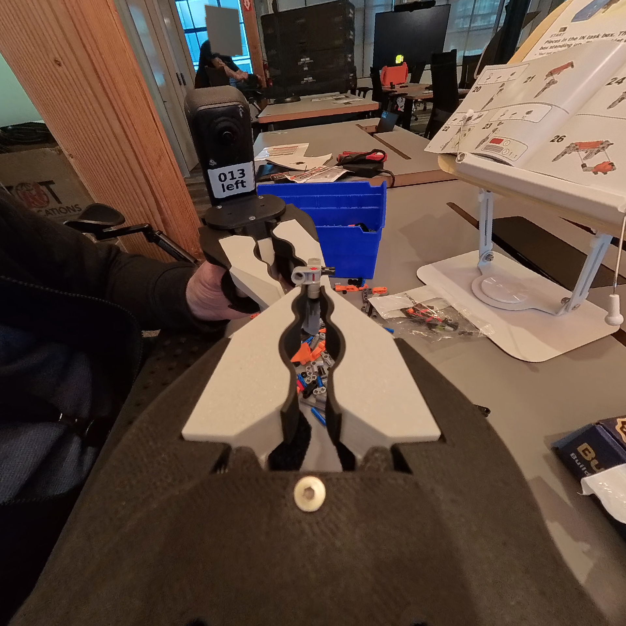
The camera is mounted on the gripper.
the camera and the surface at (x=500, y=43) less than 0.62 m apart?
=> No
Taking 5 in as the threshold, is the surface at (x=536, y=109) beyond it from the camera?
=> Yes
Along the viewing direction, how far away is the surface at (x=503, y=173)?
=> Its depth is about 289 mm.
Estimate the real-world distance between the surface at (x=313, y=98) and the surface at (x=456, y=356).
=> The distance is about 2750 mm.
